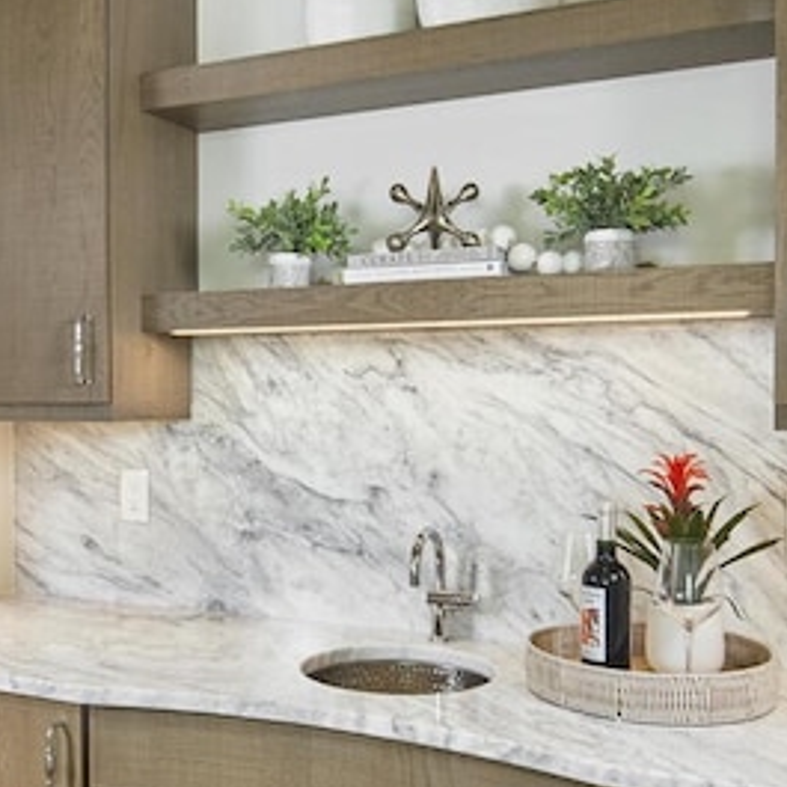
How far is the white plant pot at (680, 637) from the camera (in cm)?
168.3
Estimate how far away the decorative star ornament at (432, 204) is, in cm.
210.0
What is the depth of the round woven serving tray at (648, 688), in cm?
161.9
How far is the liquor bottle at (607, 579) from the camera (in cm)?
171.7
